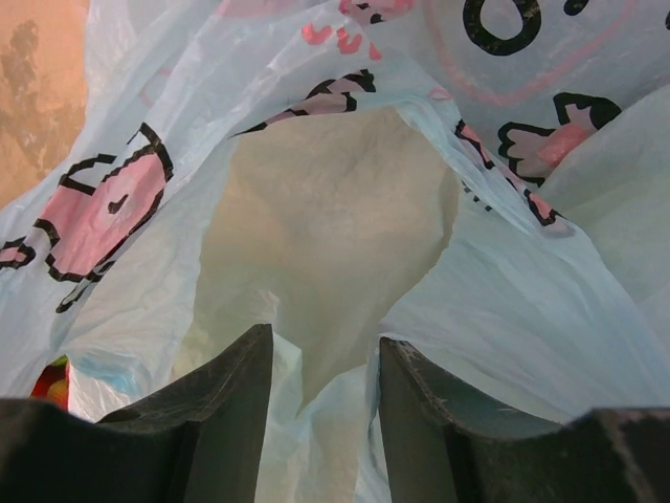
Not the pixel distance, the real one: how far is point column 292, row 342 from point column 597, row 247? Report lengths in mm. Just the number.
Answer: 168
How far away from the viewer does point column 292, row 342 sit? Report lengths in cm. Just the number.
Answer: 27.4
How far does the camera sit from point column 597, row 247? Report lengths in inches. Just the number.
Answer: 7.8
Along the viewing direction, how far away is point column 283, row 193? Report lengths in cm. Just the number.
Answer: 26.6
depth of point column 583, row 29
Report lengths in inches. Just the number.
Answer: 7.4
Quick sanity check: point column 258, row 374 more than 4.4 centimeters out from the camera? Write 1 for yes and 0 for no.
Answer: 1
